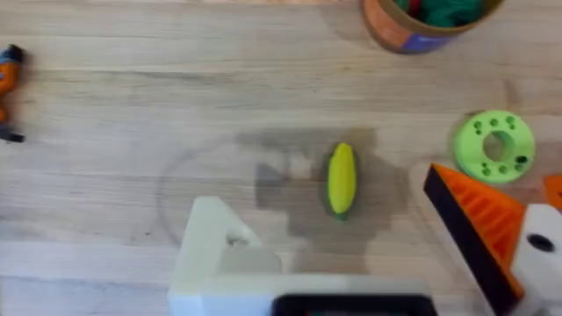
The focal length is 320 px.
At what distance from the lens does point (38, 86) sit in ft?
1.395

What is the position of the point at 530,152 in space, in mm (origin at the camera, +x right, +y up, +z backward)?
(302, 11, -382)

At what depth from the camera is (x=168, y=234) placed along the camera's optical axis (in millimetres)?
417

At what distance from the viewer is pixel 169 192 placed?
1.370ft

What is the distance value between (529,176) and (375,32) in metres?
0.266

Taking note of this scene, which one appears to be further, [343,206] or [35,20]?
[35,20]

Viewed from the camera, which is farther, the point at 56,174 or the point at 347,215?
the point at 56,174

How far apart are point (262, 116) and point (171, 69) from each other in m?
0.135

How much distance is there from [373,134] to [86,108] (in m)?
0.378

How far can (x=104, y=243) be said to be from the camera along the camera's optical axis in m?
0.420

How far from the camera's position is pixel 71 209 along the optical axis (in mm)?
422

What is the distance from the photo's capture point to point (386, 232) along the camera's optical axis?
406mm

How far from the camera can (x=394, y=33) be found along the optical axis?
361 mm

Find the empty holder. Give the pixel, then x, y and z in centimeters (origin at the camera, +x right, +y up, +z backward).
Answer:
[399, 32], at (13.2, 14.1, -35.0)

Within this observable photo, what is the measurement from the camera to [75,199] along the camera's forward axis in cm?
42.2

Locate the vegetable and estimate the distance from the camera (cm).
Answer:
(342, 178), 38.1 cm

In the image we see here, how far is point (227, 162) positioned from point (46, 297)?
11.76 inches

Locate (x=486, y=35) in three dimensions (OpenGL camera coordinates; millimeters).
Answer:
(266, 161, -409)
